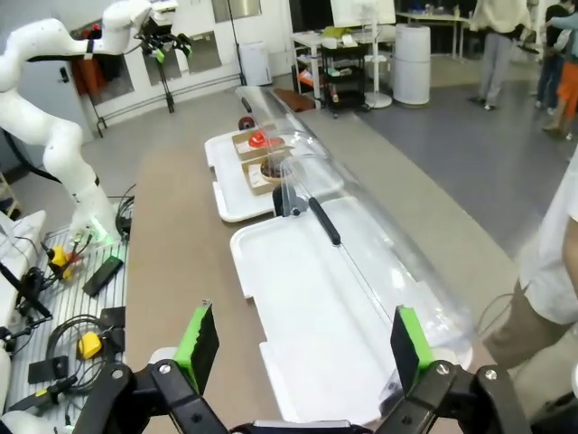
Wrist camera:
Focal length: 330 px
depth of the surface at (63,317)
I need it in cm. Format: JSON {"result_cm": 78.0}
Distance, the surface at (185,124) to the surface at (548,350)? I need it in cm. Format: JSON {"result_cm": 377.9}
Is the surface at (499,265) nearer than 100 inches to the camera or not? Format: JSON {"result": true}
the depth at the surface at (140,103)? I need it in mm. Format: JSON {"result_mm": 3894}
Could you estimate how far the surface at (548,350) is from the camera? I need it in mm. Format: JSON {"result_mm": 1170}
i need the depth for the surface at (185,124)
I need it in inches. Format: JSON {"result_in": 135.6}
